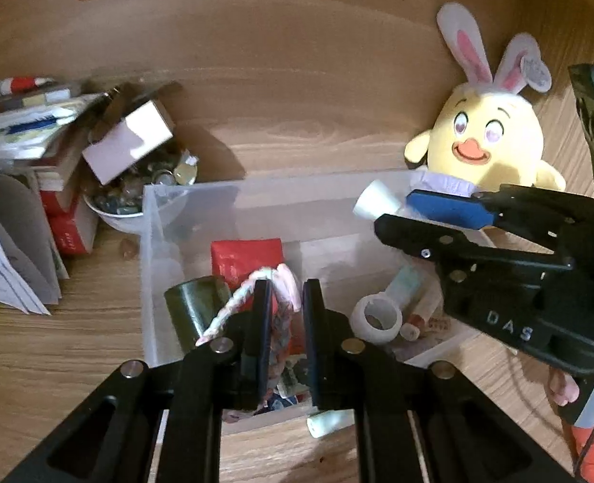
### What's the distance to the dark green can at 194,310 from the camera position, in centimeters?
15.7 cm

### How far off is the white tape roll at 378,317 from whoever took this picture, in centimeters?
21.4 cm

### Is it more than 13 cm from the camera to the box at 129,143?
Yes

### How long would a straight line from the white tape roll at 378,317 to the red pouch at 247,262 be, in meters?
0.108 m

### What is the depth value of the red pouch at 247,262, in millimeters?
216 mm

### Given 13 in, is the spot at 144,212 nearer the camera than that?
Yes

